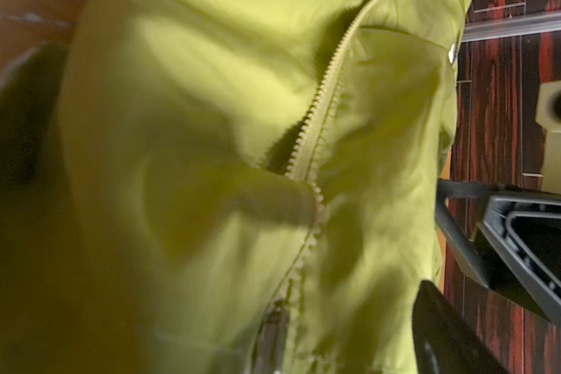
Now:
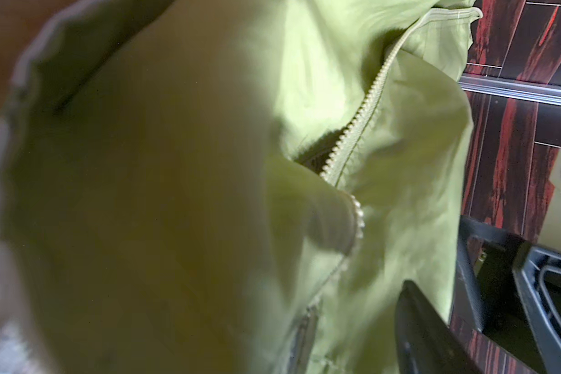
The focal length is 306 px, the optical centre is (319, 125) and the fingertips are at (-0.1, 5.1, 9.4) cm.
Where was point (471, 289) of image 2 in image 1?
[463, 248]
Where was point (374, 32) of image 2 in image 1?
[321, 19]
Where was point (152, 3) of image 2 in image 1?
[56, 70]
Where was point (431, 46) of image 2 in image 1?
[407, 12]
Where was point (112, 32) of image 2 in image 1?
[24, 106]
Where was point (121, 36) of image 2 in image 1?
[34, 107]
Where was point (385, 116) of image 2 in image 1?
[347, 102]
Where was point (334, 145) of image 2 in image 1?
[295, 143]
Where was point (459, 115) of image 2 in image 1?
[431, 78]
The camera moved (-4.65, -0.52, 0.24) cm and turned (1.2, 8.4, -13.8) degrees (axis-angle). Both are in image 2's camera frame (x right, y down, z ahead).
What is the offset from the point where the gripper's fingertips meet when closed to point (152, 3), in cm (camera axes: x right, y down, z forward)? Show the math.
In image 1: (56, 70)
Lens distortion: small
With the camera's turn undone = (56, 70) rotated by (-1.2, -8.4, 13.8) degrees = (-7, -7)
Parallax in x = -7 - 152 = -159 px
Pixels from centre = -7 - 319 = -326 px
Depth = (focal length * move right - pixels from centre * move ahead) / parallax = (306 * (-4.65) - (-326) * 0.24) / (-159) = (-1422.9 - (-78.24)) / (-159) = -1344.66 / (-159) = 8.5 cm
Right of the camera ~ -4.6 cm
Down from the camera ~ -3.2 cm
From the fingertips = (right, down, depth) - fingertips = (-4.6, -3.2, 8.5) - (-0.1, 5.1, 9.4) = (-4.5, -8.3, -0.9) cm
Would the fingertips close on that exact spot? no
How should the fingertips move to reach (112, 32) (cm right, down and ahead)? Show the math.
In image 1: (24, 106)
Lens distortion: small
With the camera's turn undone = (24, 106) rotated by (-1.2, -8.4, 13.8) degrees = (-60, 22)
Parallax in x = -60 - 112 = -172 px
Pixels from centre = -60 - 319 = -379 px
Depth = (focal length * move right - pixels from centre * move ahead) / parallax = (306 * (-4.65) - (-379) * 0.24) / (-172) = (-1422.9 - (-90.96)) / (-172) = -1331.94 / (-172) = 7.7 cm
Right of the camera ~ -5.2 cm
Down from the camera ~ -2.2 cm
From the fingertips = (right, down, depth) - fingertips = (-5.2, -2.2, 7.7) - (-0.1, 5.1, 9.4) = (-5.1, -7.3, -1.7) cm
Would the fingertips close on that exact spot? no
